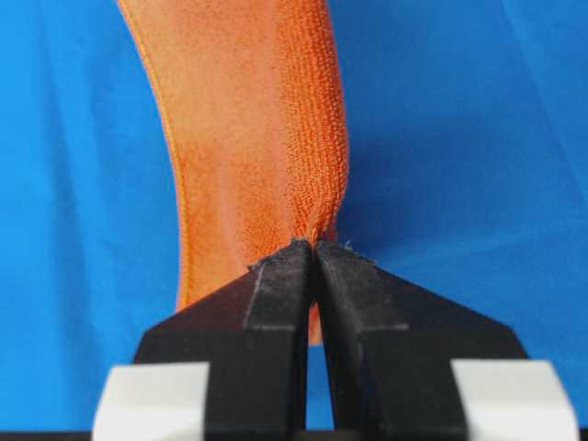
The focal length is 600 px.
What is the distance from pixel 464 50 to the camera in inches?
13.91

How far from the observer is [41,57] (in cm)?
37.9

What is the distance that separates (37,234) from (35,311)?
45mm

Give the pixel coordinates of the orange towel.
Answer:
[249,138]

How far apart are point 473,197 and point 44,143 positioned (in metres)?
0.254

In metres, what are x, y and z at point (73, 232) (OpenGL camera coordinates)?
(-0.125, -0.002, -0.342)

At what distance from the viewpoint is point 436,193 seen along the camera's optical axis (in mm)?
330

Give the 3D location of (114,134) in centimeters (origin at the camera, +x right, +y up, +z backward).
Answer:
(-10.5, 5.6, -35.6)

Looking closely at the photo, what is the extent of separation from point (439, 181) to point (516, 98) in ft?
0.223

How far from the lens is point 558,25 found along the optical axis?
35.3 centimetres

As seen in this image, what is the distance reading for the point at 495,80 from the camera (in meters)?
0.346

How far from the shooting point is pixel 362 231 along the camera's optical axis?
1.073 ft

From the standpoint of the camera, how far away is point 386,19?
36.4 centimetres

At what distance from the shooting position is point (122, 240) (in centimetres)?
33.7

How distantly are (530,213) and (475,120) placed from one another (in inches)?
2.41
